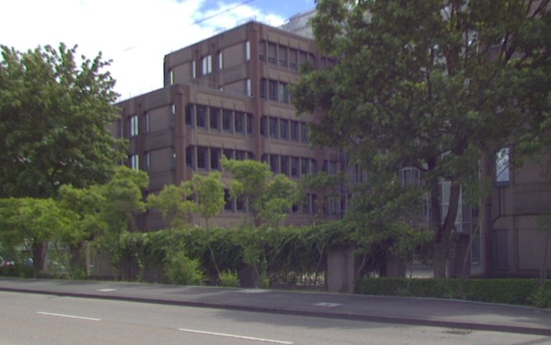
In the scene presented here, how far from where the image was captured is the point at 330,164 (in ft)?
187

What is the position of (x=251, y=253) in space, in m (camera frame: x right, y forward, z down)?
(-0.80, 21.40, 2.69)

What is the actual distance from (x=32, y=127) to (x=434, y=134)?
2974cm

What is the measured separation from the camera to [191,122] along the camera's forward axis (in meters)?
52.6

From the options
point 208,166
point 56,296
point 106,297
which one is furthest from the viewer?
point 208,166

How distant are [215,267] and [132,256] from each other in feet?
26.5

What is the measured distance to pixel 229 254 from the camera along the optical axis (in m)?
24.9

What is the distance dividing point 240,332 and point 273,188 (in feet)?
33.0

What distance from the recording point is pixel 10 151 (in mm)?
40992

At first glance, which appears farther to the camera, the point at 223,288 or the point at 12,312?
the point at 223,288

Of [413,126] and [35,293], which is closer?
[413,126]

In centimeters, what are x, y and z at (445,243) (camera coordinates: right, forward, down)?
(567, 2047, 229)

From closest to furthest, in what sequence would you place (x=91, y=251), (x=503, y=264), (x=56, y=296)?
(x=56, y=296) → (x=503, y=264) → (x=91, y=251)

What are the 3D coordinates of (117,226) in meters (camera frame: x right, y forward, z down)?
(-6.94, 28.09, 2.35)

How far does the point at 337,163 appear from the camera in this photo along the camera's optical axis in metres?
57.3

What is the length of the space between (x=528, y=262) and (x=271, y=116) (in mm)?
29614

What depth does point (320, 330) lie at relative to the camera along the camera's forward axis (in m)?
11.8

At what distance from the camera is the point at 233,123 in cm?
4951

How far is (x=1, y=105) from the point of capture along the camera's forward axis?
38.1 meters

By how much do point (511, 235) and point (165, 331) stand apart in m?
19.1

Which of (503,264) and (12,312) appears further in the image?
(503,264)

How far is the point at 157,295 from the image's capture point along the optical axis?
2001cm

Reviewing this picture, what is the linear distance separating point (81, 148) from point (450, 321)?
108 feet
